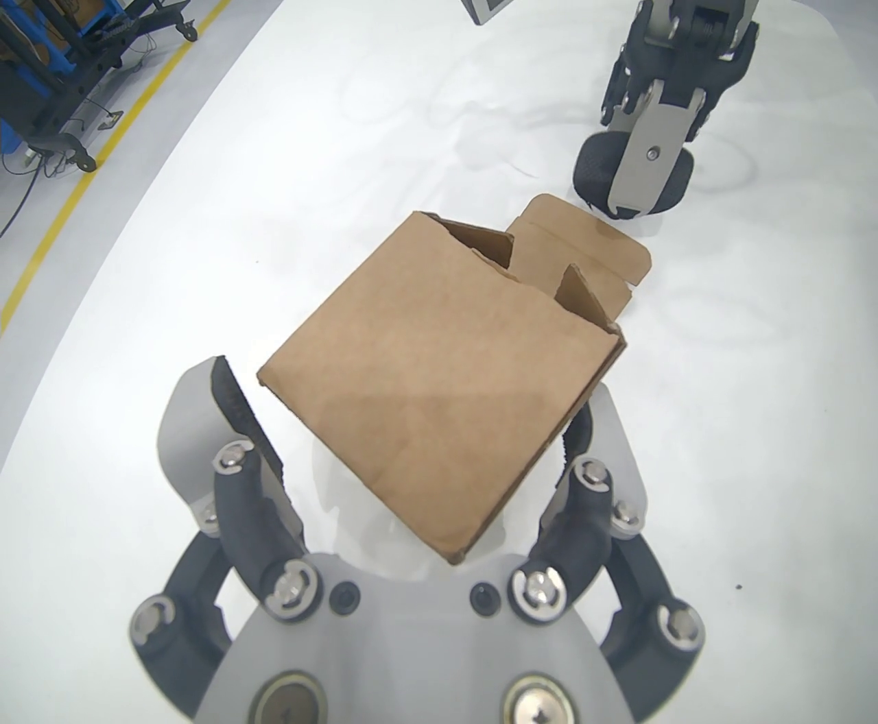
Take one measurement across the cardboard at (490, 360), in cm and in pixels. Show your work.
True size ≈ 8.1 cm
Endpoints: (365, 261), (567, 421)
Size in the image = sqrt((567 - 365)^2 + (421 - 261)^2) = 258 px
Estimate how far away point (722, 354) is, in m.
0.168
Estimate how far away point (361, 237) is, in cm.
21.6
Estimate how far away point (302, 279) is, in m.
0.211
